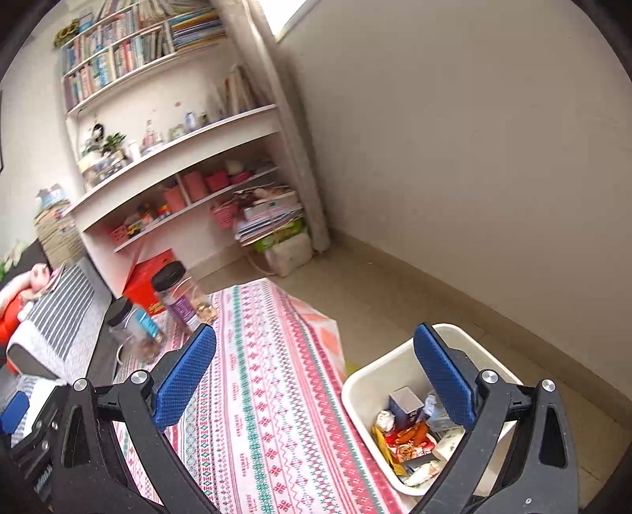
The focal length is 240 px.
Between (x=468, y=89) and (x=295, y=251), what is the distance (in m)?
0.92

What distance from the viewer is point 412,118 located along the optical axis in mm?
507

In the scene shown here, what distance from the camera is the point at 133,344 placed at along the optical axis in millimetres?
433

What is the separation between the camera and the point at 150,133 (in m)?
0.86

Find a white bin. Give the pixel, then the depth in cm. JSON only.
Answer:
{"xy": [365, 380], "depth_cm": 34.0}

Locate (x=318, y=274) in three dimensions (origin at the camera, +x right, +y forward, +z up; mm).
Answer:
(10, 1053, -72)

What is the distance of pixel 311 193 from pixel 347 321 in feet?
1.84

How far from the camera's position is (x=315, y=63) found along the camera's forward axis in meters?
0.69

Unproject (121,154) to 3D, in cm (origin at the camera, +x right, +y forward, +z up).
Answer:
(-98.9, 84.8, 52.8)

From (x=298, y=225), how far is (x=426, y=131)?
2.320 ft

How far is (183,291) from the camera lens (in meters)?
0.47

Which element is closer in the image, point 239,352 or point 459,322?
point 239,352

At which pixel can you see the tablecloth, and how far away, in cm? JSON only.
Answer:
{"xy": [269, 376], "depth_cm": 37.7}

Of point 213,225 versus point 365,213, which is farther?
point 213,225

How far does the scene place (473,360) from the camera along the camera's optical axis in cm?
30.1

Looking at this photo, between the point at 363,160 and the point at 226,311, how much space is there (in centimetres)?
63.7

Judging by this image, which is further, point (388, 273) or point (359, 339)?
point (388, 273)

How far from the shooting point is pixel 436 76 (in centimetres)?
37.6

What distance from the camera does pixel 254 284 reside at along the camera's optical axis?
65.4 centimetres
